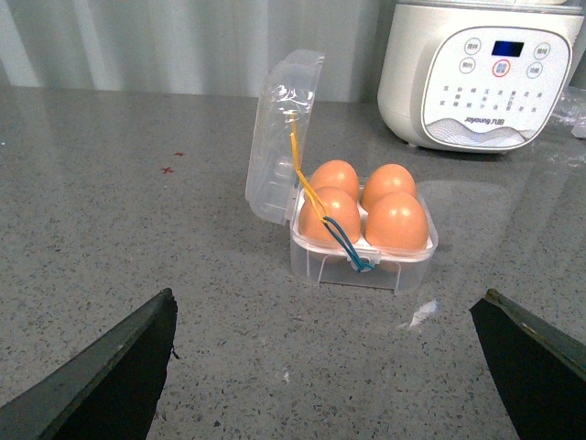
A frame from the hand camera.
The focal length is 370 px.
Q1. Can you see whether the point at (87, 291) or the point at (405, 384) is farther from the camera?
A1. The point at (87, 291) lies farther out.

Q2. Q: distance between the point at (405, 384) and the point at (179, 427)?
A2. They're about 11.4 cm apart.

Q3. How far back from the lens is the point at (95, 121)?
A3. Close to 52.5 cm.

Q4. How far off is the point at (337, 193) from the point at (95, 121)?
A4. ~44.4 cm

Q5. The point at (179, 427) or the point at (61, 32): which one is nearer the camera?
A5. The closer one is the point at (179, 427).

